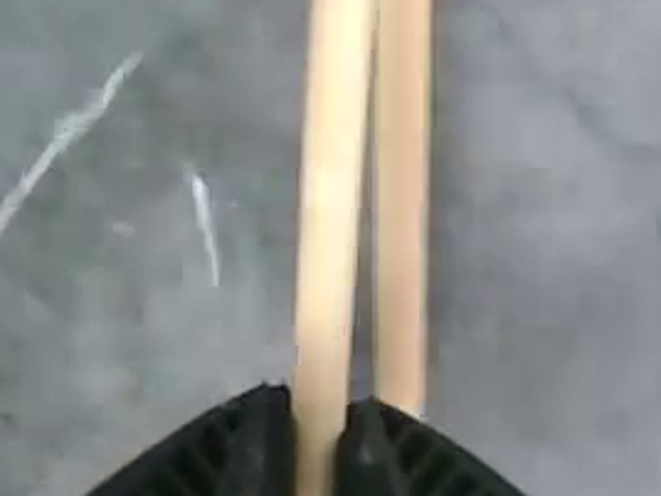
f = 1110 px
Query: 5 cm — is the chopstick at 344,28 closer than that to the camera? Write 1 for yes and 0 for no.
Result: 0
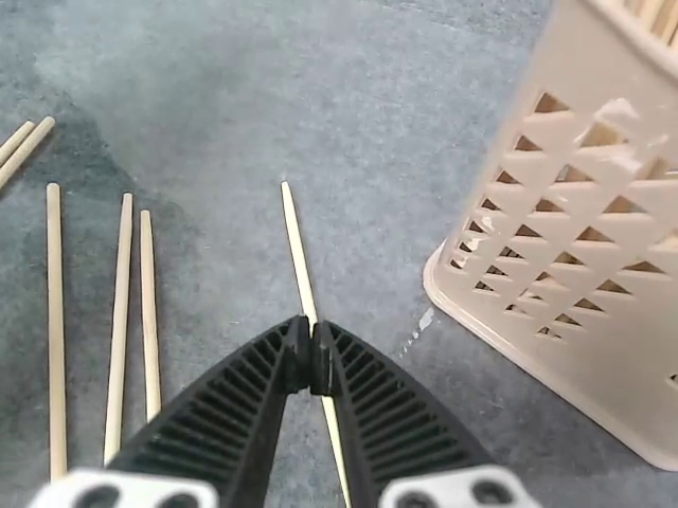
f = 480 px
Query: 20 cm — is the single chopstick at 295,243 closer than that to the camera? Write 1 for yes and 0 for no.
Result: 0
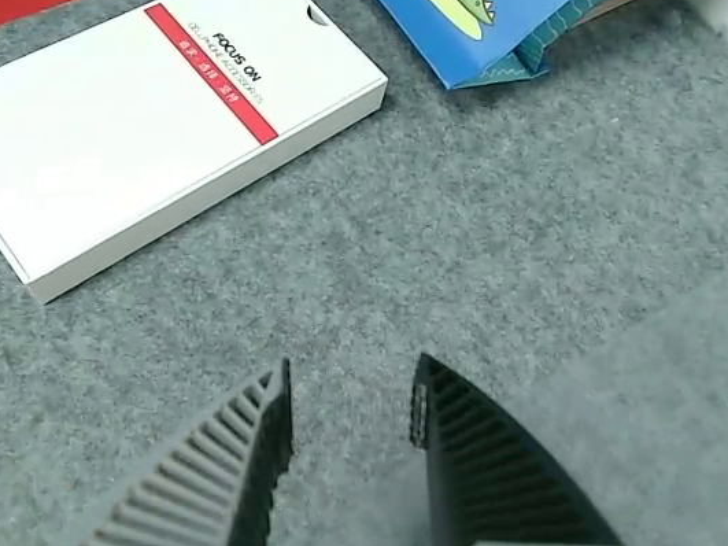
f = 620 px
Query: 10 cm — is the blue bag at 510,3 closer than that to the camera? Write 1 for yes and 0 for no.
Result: 0
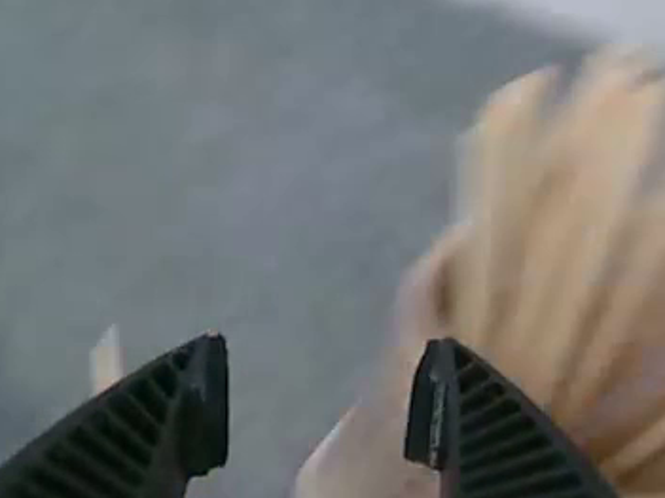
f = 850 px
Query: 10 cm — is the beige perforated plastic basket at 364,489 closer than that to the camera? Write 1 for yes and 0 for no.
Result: 0
